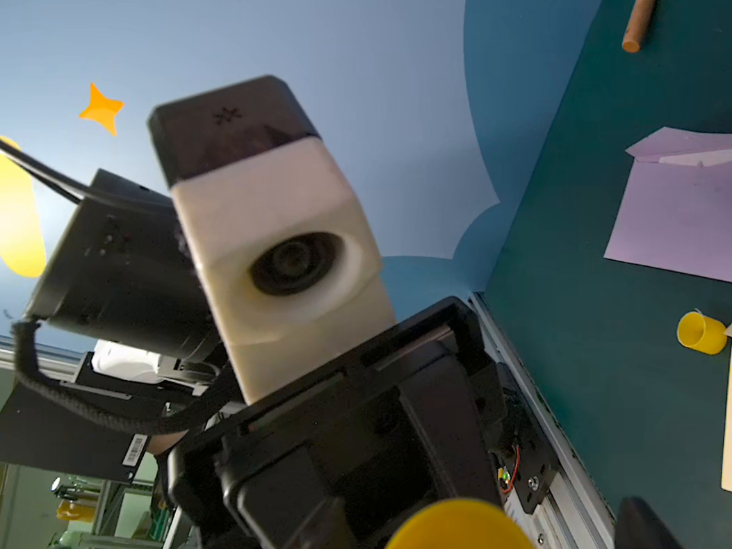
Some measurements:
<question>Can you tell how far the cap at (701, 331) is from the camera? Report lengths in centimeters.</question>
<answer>The distance from the camera to the cap at (701, 331) is 31.2 cm.</answer>
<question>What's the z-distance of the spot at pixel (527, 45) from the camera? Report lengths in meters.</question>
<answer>Measured from the camera, the spot at pixel (527, 45) is 0.664 m away.</answer>
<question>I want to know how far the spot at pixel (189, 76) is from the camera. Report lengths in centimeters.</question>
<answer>The distance between the lens and the spot at pixel (189, 76) is 69.5 cm.</answer>
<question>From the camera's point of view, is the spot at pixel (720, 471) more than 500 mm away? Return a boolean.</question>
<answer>false</answer>
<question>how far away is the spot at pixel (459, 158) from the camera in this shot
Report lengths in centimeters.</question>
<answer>The camera sees the spot at pixel (459, 158) at a depth of 72.2 cm.</answer>
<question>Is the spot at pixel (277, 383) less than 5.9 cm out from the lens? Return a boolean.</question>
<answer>false</answer>
